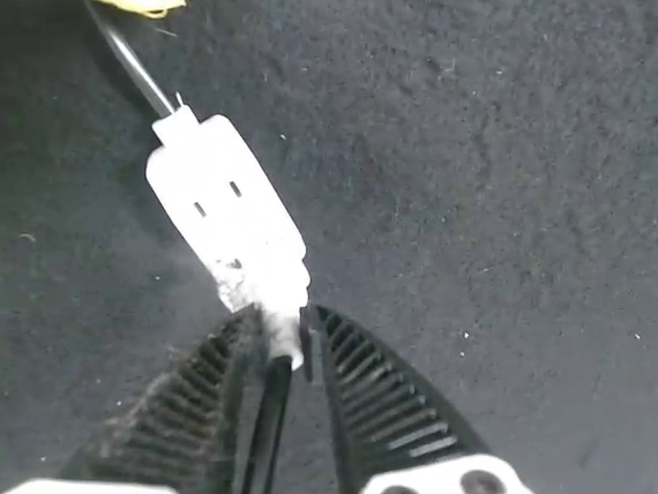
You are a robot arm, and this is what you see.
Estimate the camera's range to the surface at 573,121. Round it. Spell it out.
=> Nineteen centimetres.
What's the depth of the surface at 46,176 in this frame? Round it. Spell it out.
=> Fifteen centimetres.
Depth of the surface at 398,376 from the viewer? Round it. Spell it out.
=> Ten centimetres.
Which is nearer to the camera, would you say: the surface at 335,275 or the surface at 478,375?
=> The surface at 335,275.
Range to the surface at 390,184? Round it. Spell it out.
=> Eighteen centimetres.
